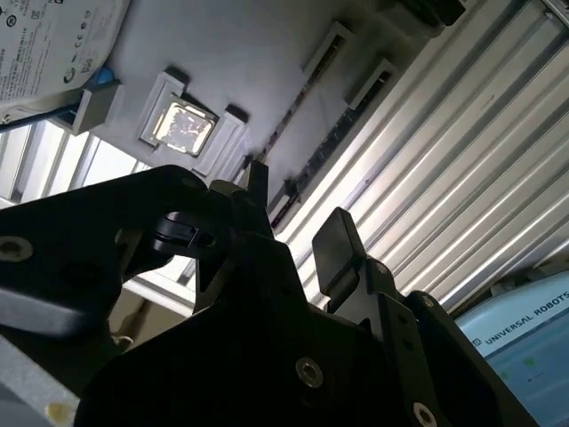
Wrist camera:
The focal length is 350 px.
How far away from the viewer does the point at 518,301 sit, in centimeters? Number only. 29.8
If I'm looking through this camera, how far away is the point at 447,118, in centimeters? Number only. 25.7
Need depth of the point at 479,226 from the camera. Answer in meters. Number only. 0.300
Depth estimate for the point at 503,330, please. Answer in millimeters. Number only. 312
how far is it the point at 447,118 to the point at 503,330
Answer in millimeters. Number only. 199
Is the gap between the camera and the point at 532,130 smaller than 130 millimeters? nope
